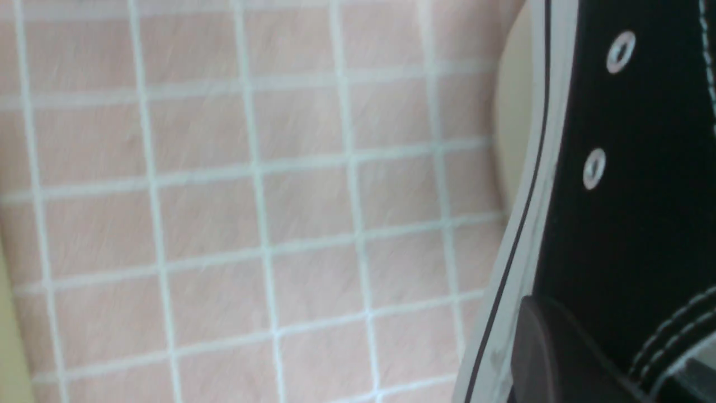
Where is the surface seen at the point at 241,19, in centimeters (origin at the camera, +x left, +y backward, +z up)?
(6.0, -25.8, 9.6)

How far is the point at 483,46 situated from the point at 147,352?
23.6cm

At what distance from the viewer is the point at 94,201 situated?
24.1cm

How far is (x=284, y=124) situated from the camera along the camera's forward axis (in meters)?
0.259

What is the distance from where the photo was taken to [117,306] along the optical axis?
0.241m

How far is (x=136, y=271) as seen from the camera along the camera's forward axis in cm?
24.3

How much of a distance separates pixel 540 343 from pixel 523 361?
0.014 metres

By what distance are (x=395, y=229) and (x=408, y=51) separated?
96mm

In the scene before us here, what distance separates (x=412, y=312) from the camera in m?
0.268

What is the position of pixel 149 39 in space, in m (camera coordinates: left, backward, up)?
(0.103, -0.249, 0.083)

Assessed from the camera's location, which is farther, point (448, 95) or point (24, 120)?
point (448, 95)

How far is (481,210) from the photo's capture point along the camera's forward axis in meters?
0.278

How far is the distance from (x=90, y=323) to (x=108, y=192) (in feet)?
0.203

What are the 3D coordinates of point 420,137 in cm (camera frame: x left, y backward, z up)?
(-3.2, -27.3, 3.8)

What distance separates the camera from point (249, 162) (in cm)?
25.5

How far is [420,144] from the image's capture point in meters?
0.273

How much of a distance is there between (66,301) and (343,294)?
130 millimetres

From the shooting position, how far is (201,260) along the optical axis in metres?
0.249

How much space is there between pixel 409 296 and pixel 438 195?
56 millimetres
